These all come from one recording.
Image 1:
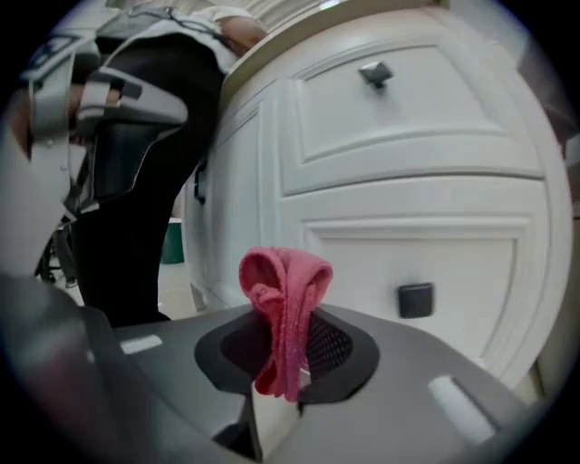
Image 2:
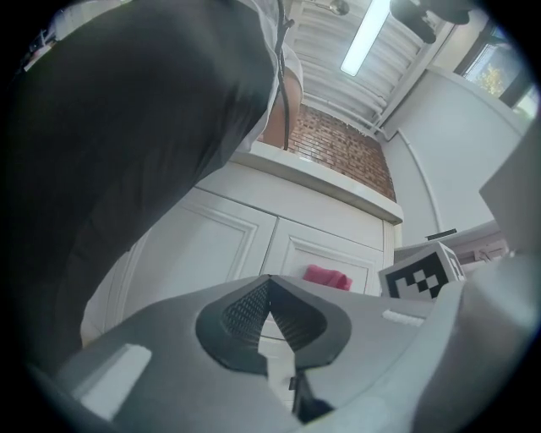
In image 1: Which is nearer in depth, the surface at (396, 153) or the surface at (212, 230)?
surface at (396, 153)

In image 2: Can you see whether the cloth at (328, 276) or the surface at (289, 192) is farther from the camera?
surface at (289, 192)

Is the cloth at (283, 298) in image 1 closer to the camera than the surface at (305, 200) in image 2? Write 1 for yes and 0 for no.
1

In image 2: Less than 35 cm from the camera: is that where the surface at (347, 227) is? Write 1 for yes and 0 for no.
1

